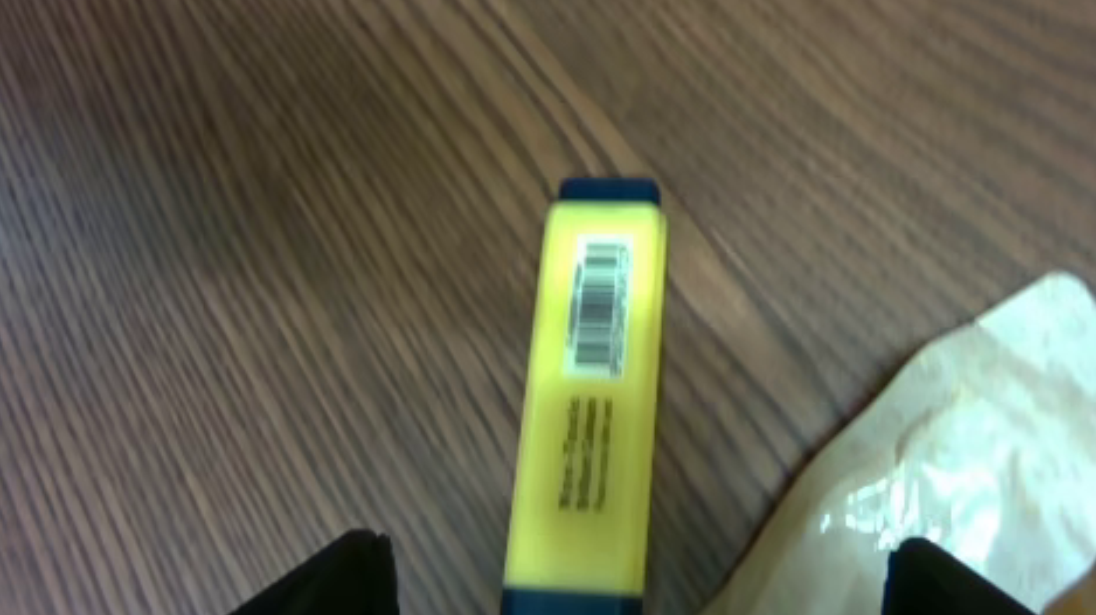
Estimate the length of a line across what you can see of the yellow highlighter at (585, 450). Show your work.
Actual size ≈ 2.4 cm
Edges: (519, 446), (650, 455)
Size in the image = √((650 - 519)² + (455 - 446)²) = 131 px
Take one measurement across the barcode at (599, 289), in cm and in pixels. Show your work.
Actual size ≈ 2.8 cm
Edges: (594, 376), (603, 238)
Size in the image = √((603 - 594)² + (376 - 238)²) = 138 px
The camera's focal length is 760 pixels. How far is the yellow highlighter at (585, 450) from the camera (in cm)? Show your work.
Depth = focal length · actual size / size in the image = 760 · 2.4 / 131 = 13.9 cm
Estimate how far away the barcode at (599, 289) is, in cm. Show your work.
Depth = focal length · actual size / size in the image = 760 · 2.8 / 138 = 15.4 cm
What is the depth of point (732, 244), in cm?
16.8
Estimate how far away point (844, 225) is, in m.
0.168
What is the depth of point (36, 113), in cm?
19.2
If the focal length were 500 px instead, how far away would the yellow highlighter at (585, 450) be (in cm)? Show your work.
Depth = focal length · actual size / size in the image = 500 · 2.4 / 131 = 9.2 cm
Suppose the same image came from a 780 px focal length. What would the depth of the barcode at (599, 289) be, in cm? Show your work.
Depth = focal length · actual size / size in the image = 780 · 2.8 / 138 = 15.8 cm
